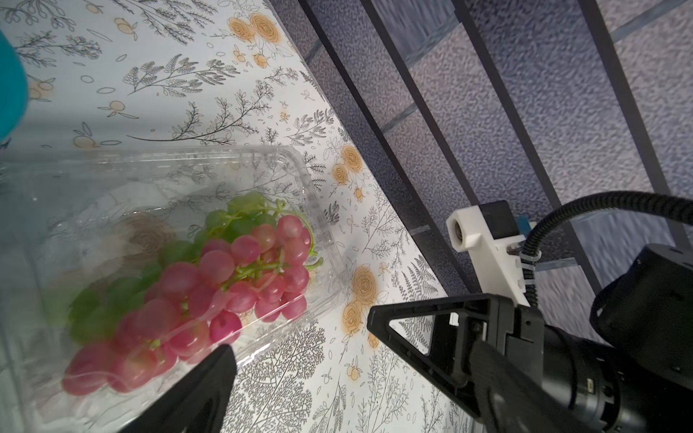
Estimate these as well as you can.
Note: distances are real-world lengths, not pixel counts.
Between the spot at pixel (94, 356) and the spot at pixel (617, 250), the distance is 52.8 centimeters.
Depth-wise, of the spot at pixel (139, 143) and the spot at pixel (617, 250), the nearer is the spot at pixel (139, 143).
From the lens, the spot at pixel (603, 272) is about 34.8 centimeters away.
